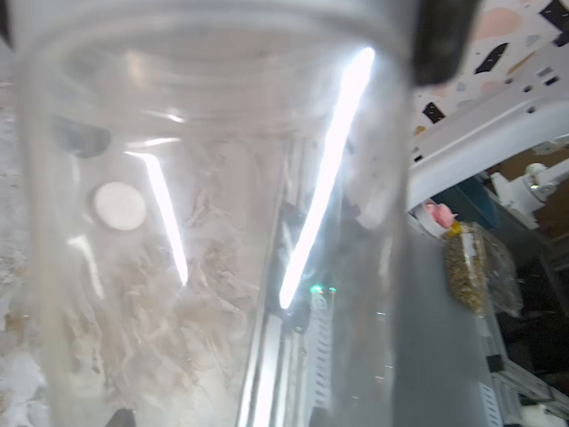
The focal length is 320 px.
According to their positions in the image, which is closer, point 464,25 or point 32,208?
point 464,25

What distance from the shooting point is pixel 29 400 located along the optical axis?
0.227m

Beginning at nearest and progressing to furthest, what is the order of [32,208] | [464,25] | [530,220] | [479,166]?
1. [464,25]
2. [32,208]
3. [479,166]
4. [530,220]

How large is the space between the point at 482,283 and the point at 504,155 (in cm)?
41.0

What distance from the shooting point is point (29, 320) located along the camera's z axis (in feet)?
0.835

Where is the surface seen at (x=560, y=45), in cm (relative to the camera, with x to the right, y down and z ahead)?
(22.5, -13.0, 33.5)

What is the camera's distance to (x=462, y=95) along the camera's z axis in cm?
64.4

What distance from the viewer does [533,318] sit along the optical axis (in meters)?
1.009

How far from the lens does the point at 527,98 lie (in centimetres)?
33.8

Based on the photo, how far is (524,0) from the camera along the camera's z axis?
0.561 meters

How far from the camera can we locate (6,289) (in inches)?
10.03

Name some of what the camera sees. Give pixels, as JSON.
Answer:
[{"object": "tall jar", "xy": [219, 239]}]

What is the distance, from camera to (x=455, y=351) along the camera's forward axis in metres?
0.644

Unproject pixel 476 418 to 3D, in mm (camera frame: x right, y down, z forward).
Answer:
(309, 319, 582)

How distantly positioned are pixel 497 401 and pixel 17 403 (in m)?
0.753

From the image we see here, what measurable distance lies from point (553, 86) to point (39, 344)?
490mm

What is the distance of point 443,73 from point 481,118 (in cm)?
32.8

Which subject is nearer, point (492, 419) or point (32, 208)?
point (32, 208)
